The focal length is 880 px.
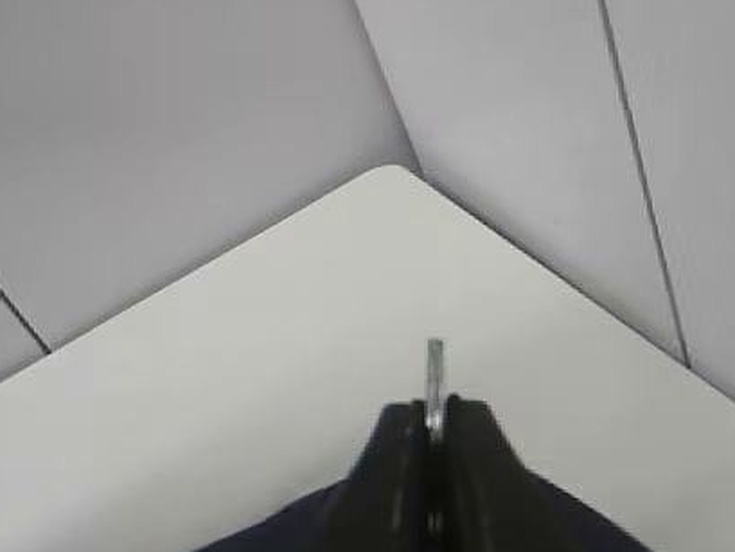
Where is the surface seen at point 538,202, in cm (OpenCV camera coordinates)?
(11.2, -4.9, 57.3)

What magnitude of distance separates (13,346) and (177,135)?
8.99 inches

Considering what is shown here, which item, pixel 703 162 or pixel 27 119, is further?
pixel 27 119

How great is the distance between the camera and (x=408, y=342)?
1.960ft

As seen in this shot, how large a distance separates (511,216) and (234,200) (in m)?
0.285

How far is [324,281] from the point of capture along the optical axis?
0.713 meters

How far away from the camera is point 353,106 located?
819 mm

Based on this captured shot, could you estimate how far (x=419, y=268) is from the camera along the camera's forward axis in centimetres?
66.7

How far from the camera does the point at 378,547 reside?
8.2 centimetres

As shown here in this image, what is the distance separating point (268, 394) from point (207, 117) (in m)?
0.275

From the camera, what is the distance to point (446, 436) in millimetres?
104

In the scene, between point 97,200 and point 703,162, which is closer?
point 703,162

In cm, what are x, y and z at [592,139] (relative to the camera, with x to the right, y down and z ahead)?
(11.7, -7.1, 45.1)

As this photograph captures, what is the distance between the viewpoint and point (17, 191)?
0.737 metres

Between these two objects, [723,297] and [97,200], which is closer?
[723,297]

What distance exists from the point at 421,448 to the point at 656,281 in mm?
389

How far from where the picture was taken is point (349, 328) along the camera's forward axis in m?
0.642
